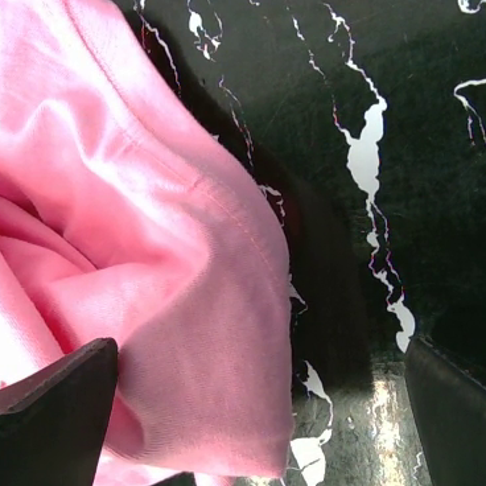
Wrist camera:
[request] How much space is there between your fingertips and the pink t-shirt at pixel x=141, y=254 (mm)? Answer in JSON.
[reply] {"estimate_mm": 51}
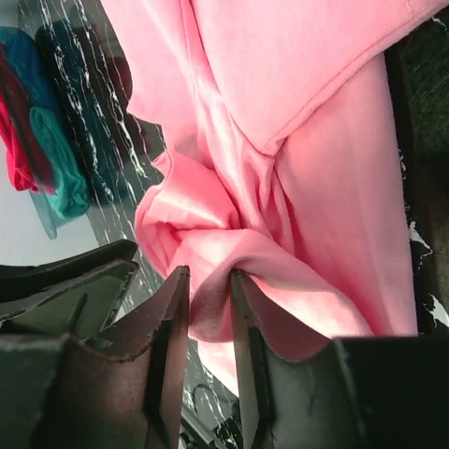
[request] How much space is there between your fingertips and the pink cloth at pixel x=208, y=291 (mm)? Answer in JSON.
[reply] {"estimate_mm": 6}
